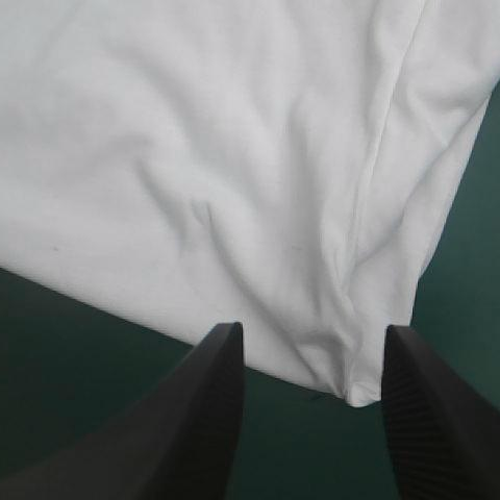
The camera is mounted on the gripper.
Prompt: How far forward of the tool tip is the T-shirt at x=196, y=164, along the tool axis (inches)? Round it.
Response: 7

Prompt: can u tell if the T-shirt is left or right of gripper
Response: left

